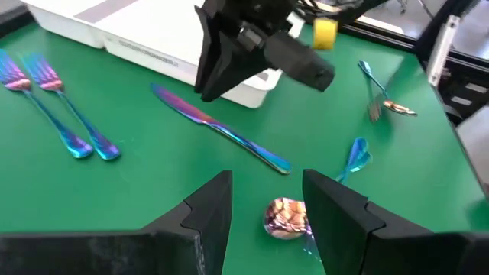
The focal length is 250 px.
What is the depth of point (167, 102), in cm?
35.0
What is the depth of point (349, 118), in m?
0.411
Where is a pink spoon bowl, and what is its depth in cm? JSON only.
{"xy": [286, 218], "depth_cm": 24.9}
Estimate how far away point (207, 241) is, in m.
0.063
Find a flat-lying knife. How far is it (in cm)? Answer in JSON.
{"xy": [221, 125], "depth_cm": 34.2}
